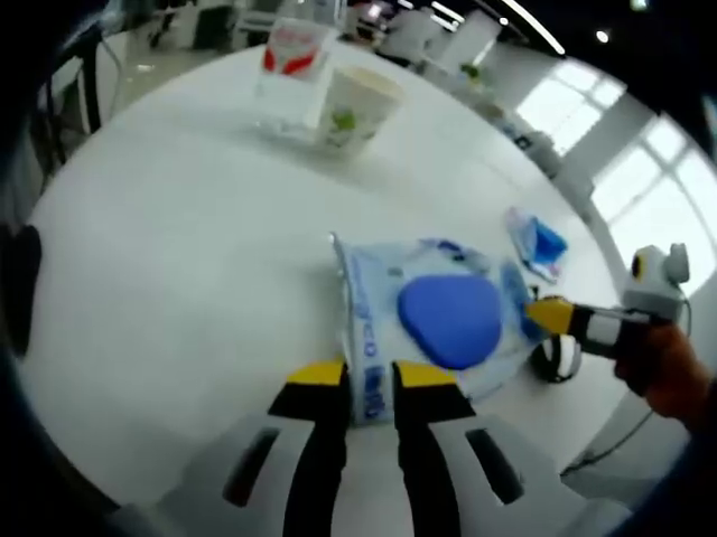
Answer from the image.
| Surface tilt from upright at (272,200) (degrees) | 90 deg |
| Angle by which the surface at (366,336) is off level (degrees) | 24 deg |
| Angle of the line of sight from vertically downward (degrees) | 37 deg |
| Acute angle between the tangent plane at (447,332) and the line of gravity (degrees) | 89 deg |
